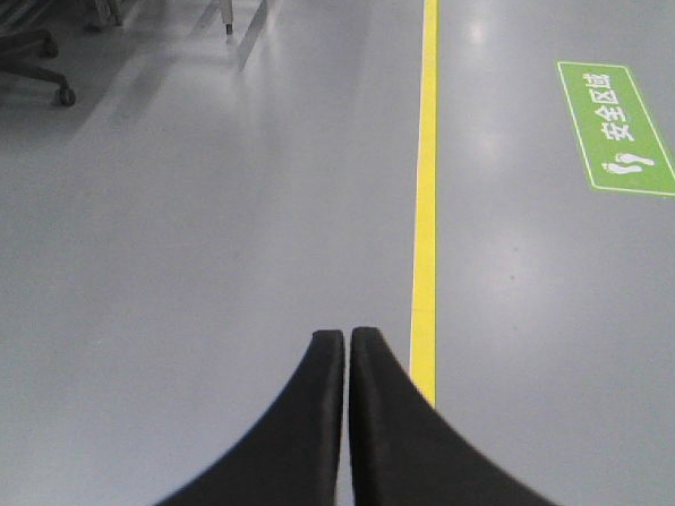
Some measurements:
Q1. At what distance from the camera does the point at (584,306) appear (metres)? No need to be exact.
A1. 1.35 metres

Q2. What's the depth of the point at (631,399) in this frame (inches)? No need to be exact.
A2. 47 inches

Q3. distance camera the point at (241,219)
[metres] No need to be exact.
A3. 1.53 metres

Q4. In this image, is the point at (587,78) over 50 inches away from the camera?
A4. Yes

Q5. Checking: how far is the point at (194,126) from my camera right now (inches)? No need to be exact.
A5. 72 inches

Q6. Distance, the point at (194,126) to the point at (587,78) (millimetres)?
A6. 1448 millimetres

